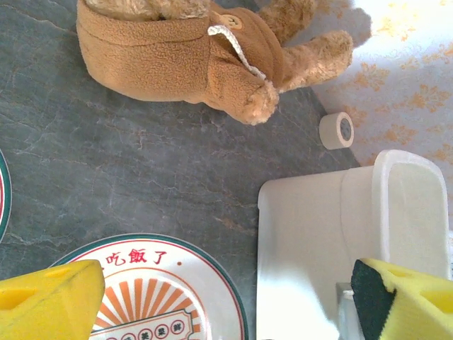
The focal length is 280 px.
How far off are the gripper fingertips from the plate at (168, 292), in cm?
Close to 23.3 cm.
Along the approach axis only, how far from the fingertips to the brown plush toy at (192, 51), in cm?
Around 18.7 cm to go.
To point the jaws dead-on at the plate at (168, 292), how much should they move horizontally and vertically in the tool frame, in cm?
In the gripper frame, pointing the fingers straight at the plate at (168, 292) calls for a shift of 6.2 cm to the left and 17.5 cm down.
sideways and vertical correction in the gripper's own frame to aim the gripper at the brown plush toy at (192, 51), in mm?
Shift 30 mm to the left and 61 mm up.
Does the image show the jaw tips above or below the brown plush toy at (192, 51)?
The jaw tips appear below the brown plush toy at (192, 51) in the image.
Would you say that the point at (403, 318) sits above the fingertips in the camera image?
No.
